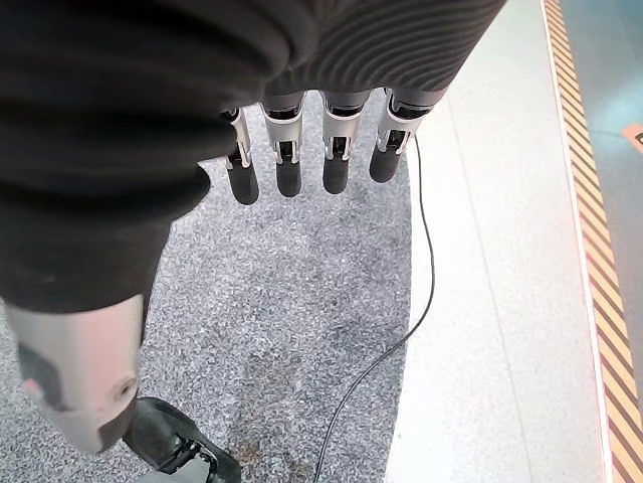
camera to the point at 501,270 distance pls Answer: Approx. 28 inches
Tell me whether the point at 90,435 is closer to the camera than the point at 606,79. Return a boolean. Answer: True
Let me check the distance from the point at 90,435 to the point at 161,219. Answer: Approx. 2 inches
Between the point at 135,377 and the point at 271,410, how much farther out is the latter? Answer: Approx. 17 inches
I want to know how far the point at 346,23 is from the camera. Answer: Approx. 3 inches
How far from the point at 271,410 is the point at 135,377? Answer: Approx. 19 inches
Kindly provide the distance between the point at 606,79 and the point at 346,23. Answer: Approx. 65 inches
